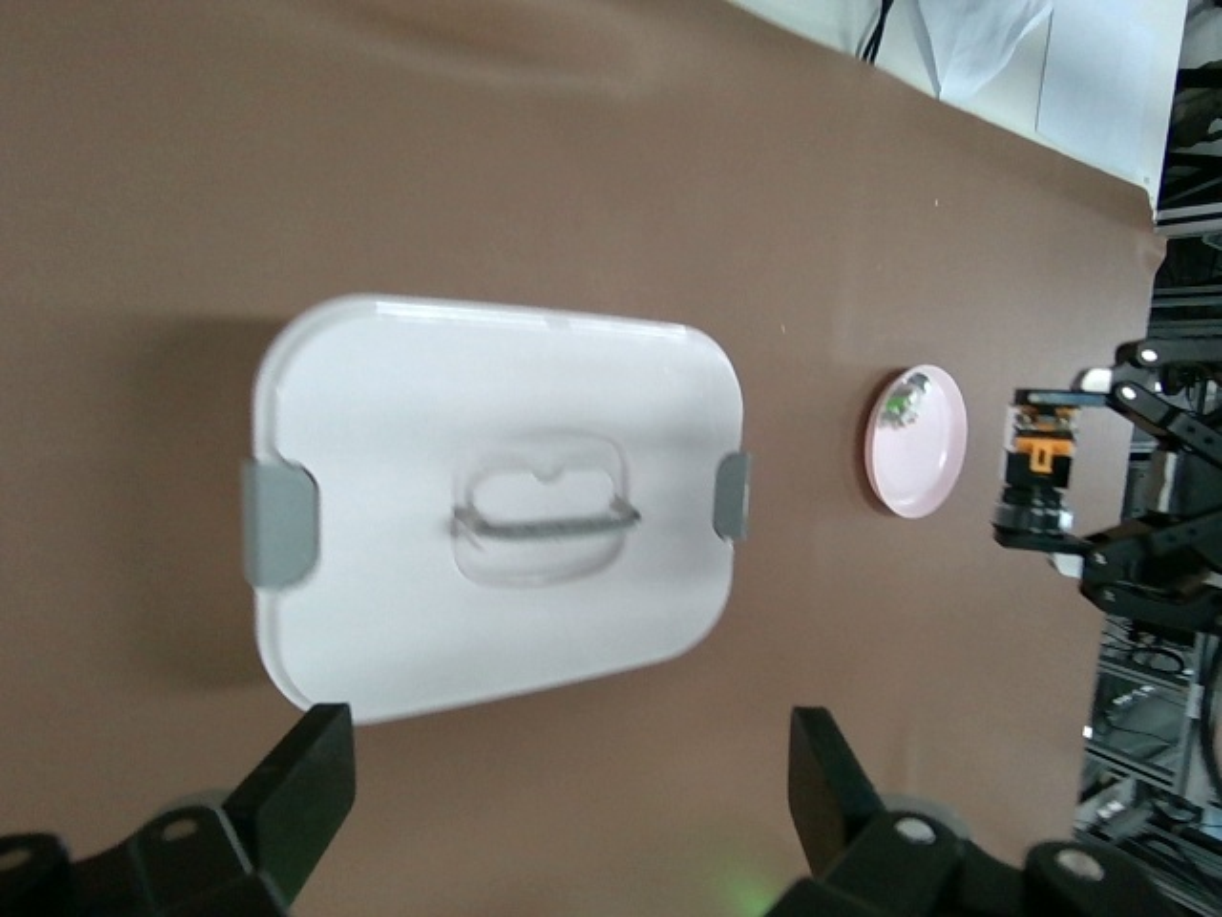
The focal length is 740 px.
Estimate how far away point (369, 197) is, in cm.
52.4
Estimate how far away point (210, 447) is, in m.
0.490
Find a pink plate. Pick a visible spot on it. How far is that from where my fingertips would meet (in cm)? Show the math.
Where the fingertips would meet: at (570, 746), depth ≈ 16.4 cm
Pink plate: at (919, 428), depth ≈ 88.5 cm
Forward = object depth - fingertip depth = 88.5 - 16.4 = 72.1 cm
Right of the fingertips ≈ 37.3 cm
Down from the fingertips ≈ -10.8 cm
Distance = sqrt(forward^2 + right^2 + down^2) = sqrt(72.1^2 + 37.3^2 + (-10.8)^2) = 81.9 cm
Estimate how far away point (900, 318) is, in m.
0.861
